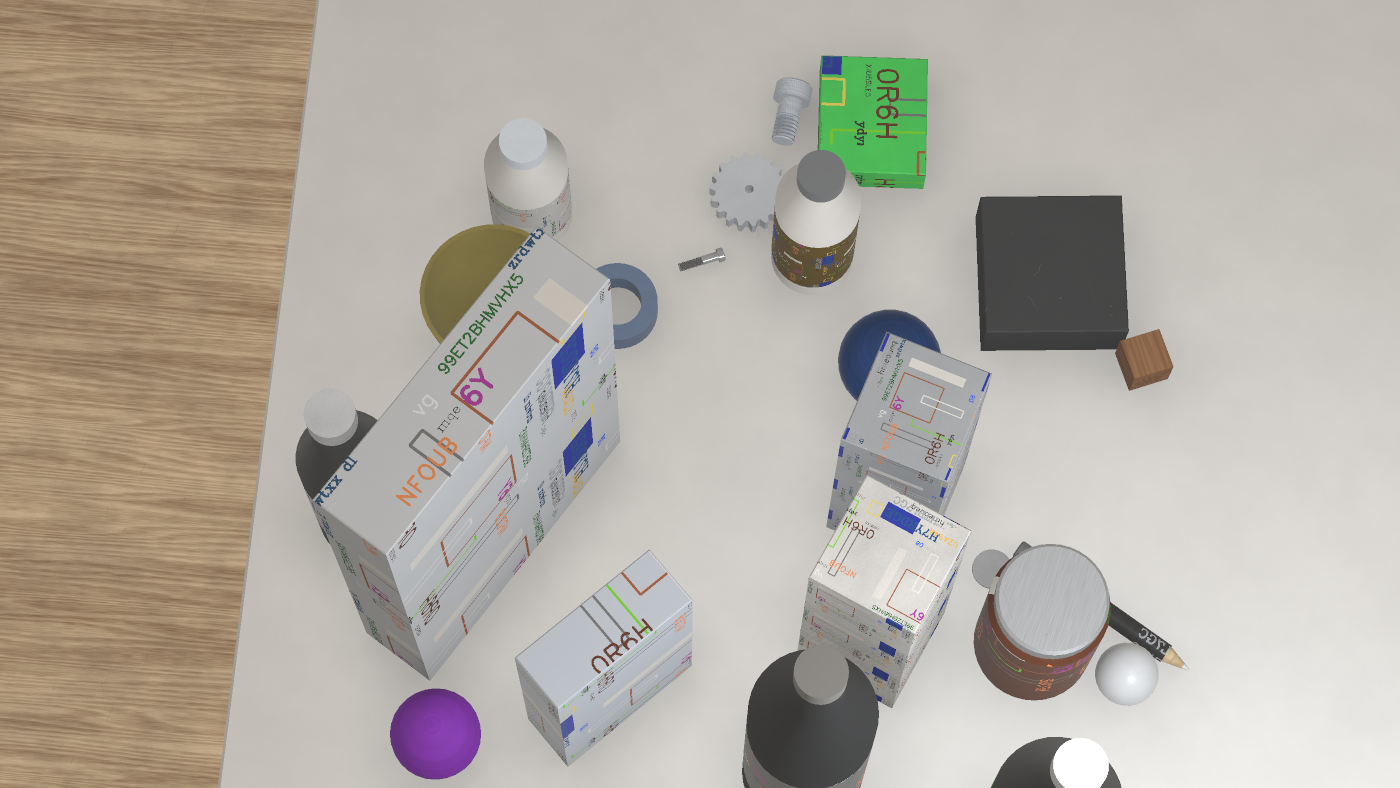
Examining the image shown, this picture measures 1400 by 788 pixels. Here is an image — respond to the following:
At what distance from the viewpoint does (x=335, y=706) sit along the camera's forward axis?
211.3cm

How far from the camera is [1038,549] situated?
2013mm

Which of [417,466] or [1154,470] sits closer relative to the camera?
[417,466]

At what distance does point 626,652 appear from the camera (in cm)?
193.6

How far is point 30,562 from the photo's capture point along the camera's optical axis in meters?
2.956

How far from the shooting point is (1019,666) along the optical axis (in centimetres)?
203.3

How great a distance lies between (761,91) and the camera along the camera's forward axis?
2.236 metres

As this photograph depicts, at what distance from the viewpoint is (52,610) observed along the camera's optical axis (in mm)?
2943

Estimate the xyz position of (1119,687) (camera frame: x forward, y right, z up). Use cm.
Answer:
(208.4, 26.3, -18.4)

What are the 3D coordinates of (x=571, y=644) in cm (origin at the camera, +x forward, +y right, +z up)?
(193.7, -7.5, -14.6)

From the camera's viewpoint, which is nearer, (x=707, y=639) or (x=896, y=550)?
(x=896, y=550)

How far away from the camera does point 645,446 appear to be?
85.18 inches

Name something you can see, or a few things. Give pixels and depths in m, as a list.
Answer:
- ball (435, 733): 2.051 m
- box (1051, 273): 2.157 m

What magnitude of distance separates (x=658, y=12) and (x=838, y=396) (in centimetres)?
29.6

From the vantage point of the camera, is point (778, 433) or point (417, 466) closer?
point (417, 466)

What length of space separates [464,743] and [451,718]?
0.018 meters

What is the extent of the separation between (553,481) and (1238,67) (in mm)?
560

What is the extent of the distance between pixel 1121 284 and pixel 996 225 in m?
0.090
